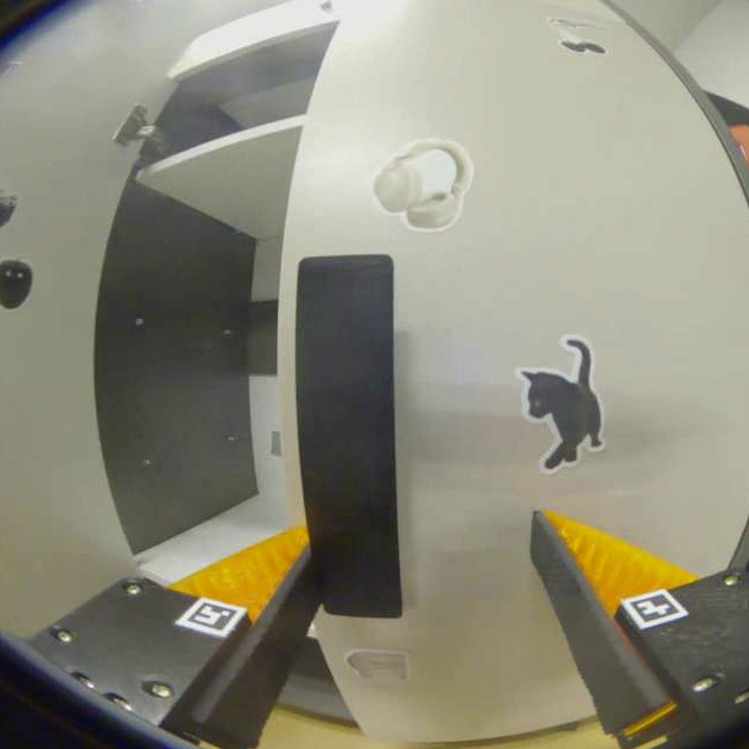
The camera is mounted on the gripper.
Query: the long black vertical handle broader than 0.07 m
Result: nope
Query: How far is the white shelf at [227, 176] from where the picture was taken, in m? Digits only.
Result: 0.289
Query: What's the camera depth reading for the long black vertical handle, in m? Digits only.
Result: 0.113
